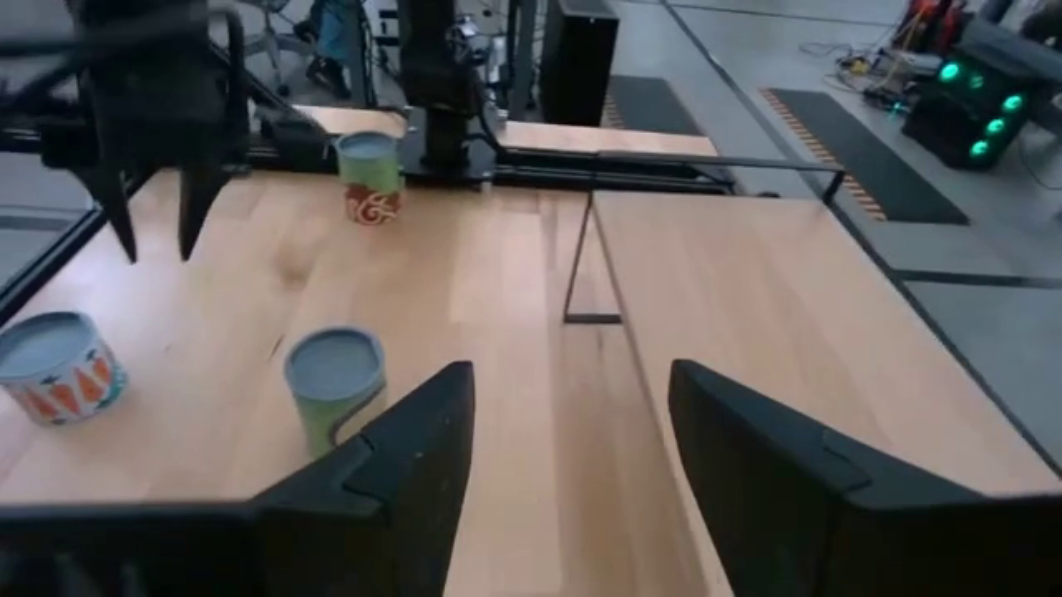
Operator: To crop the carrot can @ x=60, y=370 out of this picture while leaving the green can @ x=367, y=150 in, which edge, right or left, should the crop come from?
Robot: left
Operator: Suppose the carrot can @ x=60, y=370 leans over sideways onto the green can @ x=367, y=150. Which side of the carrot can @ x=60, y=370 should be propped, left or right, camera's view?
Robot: right
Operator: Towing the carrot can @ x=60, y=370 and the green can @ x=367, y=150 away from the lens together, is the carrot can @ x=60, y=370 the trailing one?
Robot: yes
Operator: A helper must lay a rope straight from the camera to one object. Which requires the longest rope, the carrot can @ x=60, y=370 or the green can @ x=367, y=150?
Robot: the green can
